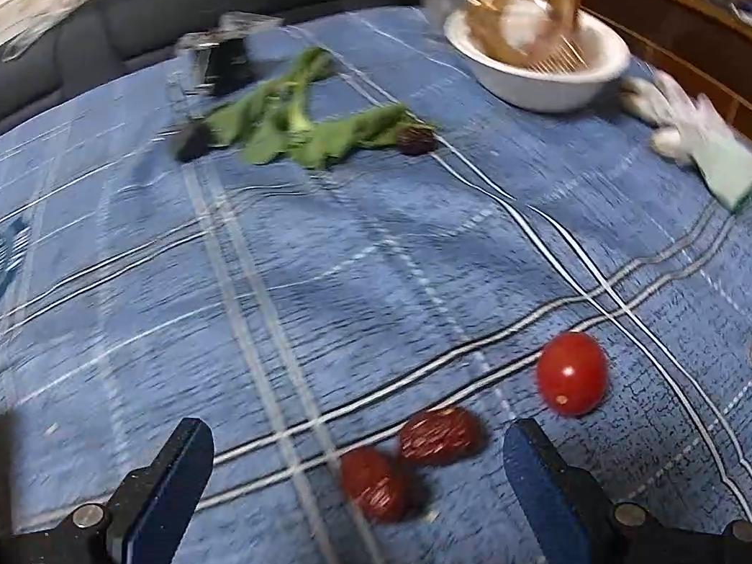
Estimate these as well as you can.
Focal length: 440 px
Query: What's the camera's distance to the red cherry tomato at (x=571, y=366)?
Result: 14.7 centimeters
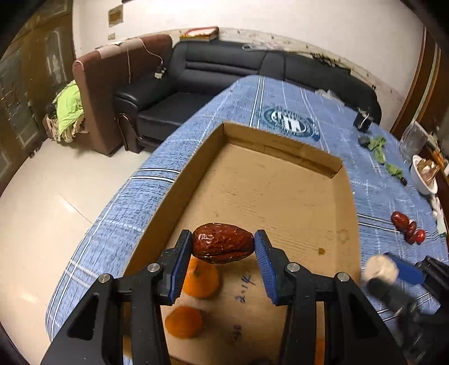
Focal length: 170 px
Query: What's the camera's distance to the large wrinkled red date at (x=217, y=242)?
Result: 10.5 centimeters
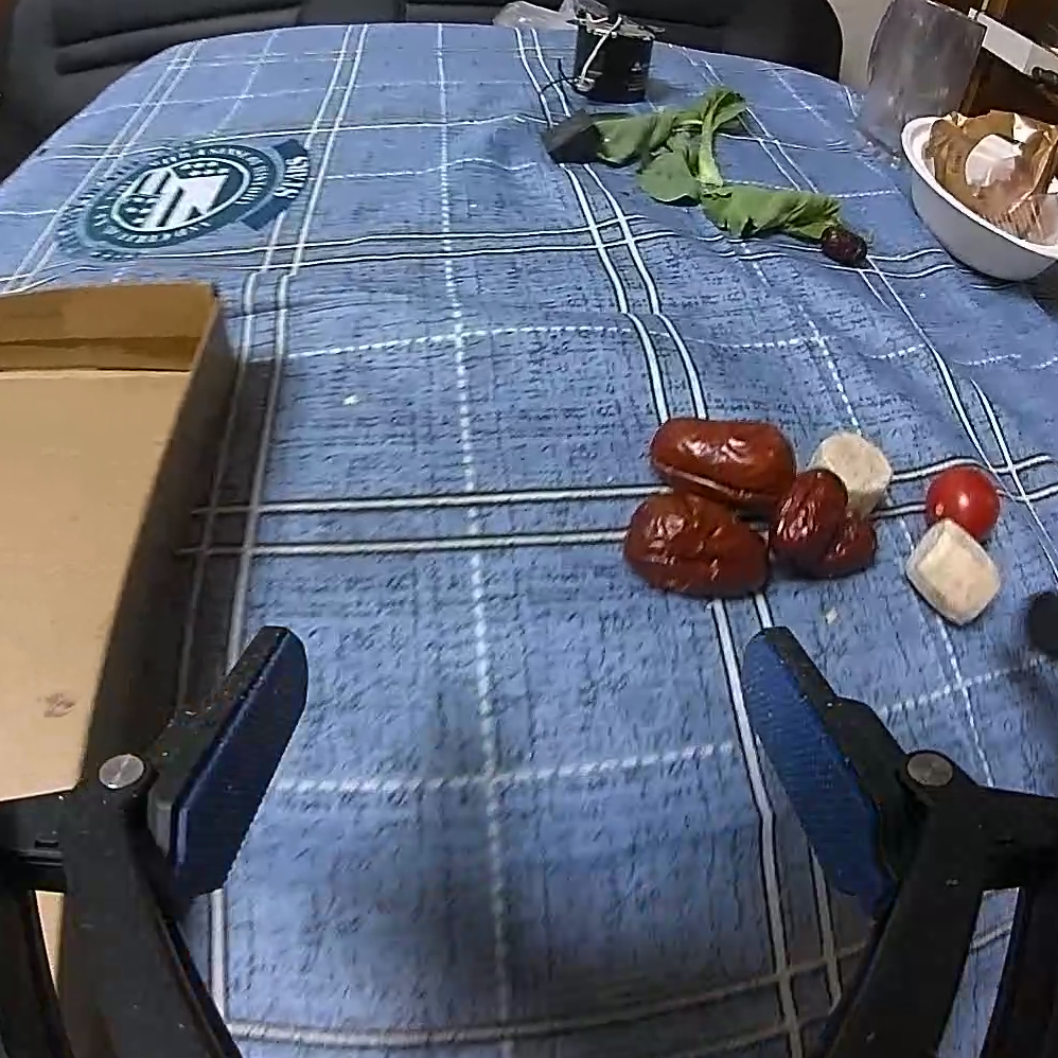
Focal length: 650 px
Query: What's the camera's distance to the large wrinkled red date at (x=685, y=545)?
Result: 18.0 centimeters
